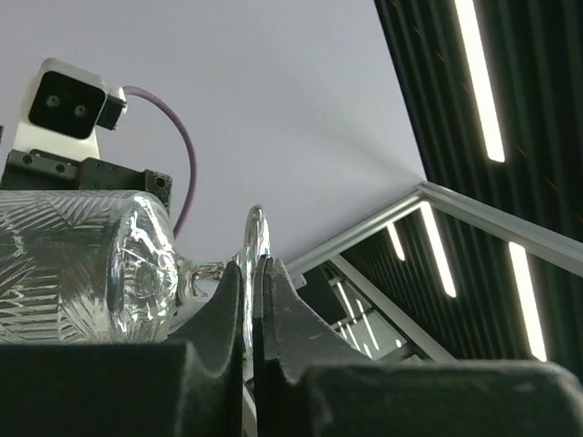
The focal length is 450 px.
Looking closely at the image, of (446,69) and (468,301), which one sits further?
(468,301)

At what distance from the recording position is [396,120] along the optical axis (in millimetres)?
868

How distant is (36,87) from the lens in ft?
0.912

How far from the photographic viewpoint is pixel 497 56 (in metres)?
2.106

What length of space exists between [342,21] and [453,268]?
3076 millimetres

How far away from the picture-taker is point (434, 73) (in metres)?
2.581

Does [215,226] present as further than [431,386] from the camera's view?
Yes

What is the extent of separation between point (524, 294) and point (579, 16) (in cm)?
164.3

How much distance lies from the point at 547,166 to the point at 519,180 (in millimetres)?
226

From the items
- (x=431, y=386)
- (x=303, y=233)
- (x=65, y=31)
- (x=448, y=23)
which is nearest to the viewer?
(x=431, y=386)

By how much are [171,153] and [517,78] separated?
6.043 feet

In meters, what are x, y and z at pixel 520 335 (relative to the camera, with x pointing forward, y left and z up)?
(3.157, -1.531, -0.783)

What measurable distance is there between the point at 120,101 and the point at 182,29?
435 mm

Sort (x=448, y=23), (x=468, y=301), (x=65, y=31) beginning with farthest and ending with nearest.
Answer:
(x=468, y=301)
(x=448, y=23)
(x=65, y=31)

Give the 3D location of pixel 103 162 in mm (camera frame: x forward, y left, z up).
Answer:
(301, 130, 38)

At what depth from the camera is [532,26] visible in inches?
73.33

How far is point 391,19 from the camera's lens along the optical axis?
2677 millimetres

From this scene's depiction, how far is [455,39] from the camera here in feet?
7.519

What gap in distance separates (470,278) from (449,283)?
221 millimetres

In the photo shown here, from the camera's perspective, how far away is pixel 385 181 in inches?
35.61

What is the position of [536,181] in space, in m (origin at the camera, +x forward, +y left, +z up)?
(2.291, -1.192, 0.183)

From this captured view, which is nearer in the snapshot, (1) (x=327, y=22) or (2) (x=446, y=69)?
(1) (x=327, y=22)

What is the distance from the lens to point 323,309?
1.022m
